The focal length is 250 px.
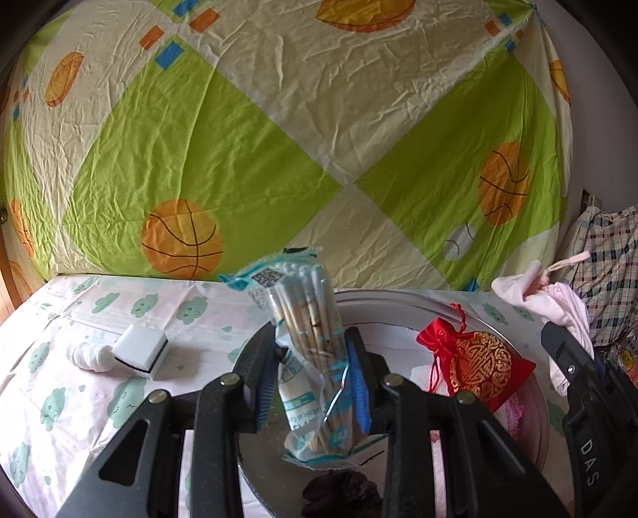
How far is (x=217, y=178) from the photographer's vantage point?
0.29 metres

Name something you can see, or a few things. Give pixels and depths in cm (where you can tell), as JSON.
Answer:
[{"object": "round metal tin", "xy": [398, 303], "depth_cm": 27.1}, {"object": "red drawstring pouch", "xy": [474, 364], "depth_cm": 15.4}, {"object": "rolled white sock", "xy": [89, 356]}, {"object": "white sponge", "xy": [139, 352], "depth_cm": 20.3}]

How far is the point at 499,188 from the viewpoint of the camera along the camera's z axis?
0.31 metres

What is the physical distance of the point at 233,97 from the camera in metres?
0.24

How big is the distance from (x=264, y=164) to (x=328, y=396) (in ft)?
0.91

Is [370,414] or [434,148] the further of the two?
[434,148]

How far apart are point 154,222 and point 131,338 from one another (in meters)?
0.18

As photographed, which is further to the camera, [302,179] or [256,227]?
[256,227]

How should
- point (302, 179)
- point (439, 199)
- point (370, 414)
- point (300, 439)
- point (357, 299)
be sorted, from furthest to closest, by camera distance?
point (439, 199) > point (302, 179) > point (357, 299) > point (300, 439) > point (370, 414)

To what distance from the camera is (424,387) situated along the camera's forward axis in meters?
0.19

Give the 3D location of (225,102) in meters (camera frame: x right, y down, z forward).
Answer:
(-0.109, -0.215, 0.238)

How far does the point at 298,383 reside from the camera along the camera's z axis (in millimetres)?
95

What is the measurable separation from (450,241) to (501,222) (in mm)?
120

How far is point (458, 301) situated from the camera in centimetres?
36.4

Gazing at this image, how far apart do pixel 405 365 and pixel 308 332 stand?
193 mm

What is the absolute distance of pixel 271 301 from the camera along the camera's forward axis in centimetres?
10.4

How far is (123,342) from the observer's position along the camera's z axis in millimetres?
209

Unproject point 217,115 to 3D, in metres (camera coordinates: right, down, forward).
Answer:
(-0.119, -0.199, 0.246)
